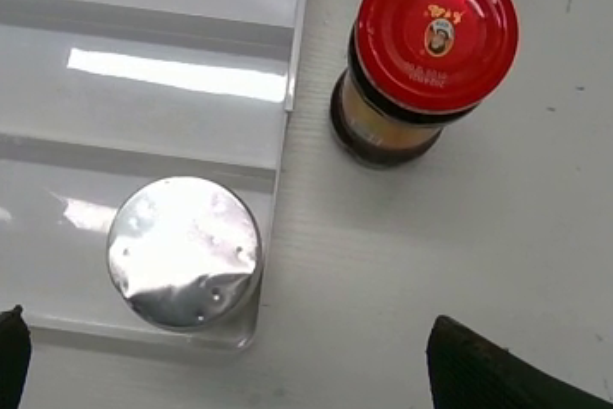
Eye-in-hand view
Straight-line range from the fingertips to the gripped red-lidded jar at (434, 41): 0.18 meters.
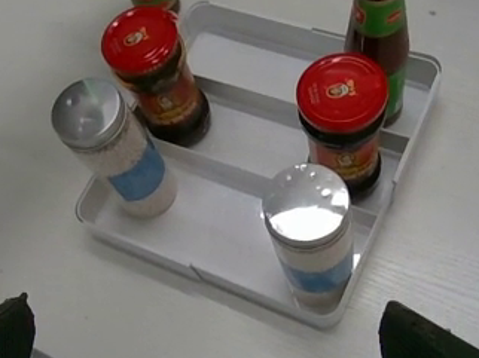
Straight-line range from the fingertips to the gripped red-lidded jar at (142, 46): 0.38 meters.
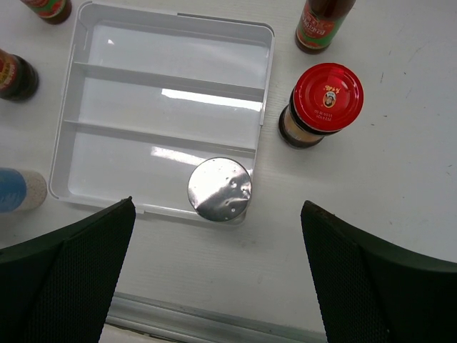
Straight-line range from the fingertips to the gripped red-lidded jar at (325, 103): 0.17 meters.
